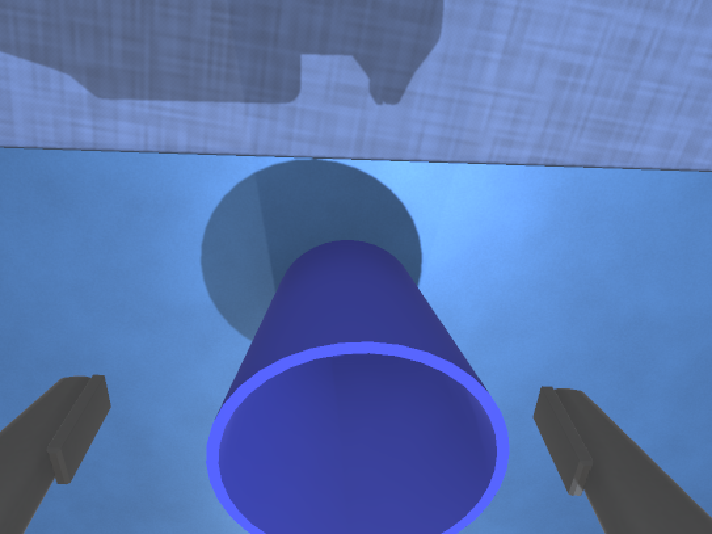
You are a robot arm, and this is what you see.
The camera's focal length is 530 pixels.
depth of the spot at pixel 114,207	17.9 cm
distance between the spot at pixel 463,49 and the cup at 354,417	12.5 cm
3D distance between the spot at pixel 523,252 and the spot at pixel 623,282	4.2 cm
